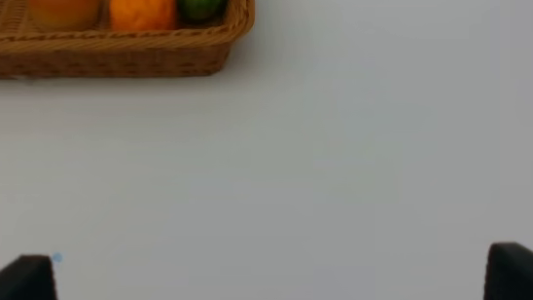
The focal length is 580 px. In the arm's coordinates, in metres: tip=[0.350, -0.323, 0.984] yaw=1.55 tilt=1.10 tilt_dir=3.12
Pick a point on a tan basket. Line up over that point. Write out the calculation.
Tan basket: at (96, 53)
Where the gripper would land: below the picture
Offset right in the picture ≈ -0.134 m
Offset up in the picture ≈ 0.315 m
Picture right, in the arm's axes = (cos(yaw), sin(yaw)) = (cos(1.55), sin(1.55)) = (0.021, 1.000)
Picture up, in the arm's axes = (-sin(yaw), cos(yaw)) = (-1.000, 0.021)
Move = offset right × picture right + offset up × picture up = -0.134 × (0.021, 1.000) + 0.315 × (-1.000, 0.021) = (-0.318, -0.127) m
Target = tip + move = (0.350, -0.323) + (-0.318, -0.127) = (0.032, -0.450) m
Distance to move = √((-0.318)² + (-0.127)²) = 0.342 m
Lined up already (within 0.02 m)? 0.342 ≥ 0.02, so no
